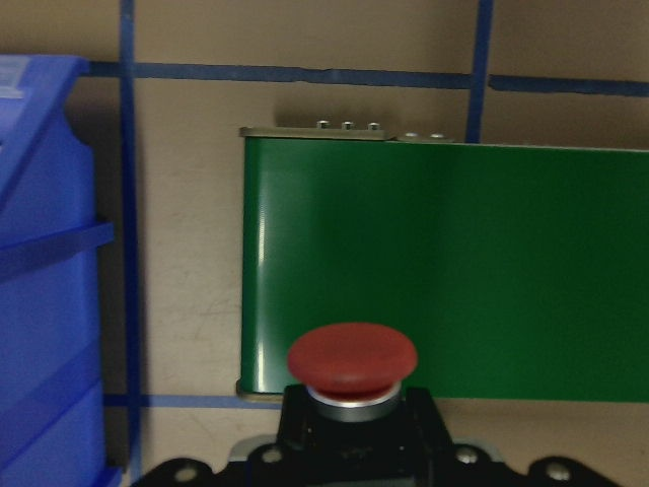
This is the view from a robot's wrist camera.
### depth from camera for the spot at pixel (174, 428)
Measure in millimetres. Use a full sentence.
From the viewpoint of this photo, the spot at pixel (174, 428) is 363 mm away.

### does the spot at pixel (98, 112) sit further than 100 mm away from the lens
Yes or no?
yes

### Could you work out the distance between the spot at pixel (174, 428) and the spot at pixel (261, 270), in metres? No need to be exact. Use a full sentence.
The real-world distance between the spot at pixel (174, 428) and the spot at pixel (261, 270) is approximately 0.17 m.

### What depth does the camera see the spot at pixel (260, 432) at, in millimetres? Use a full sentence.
In camera coordinates, the spot at pixel (260, 432) has a depth of 365 mm.

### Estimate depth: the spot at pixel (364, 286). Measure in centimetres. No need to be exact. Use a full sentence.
The range from the camera to the spot at pixel (364, 286) is 28 cm.

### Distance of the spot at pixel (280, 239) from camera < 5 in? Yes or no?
no

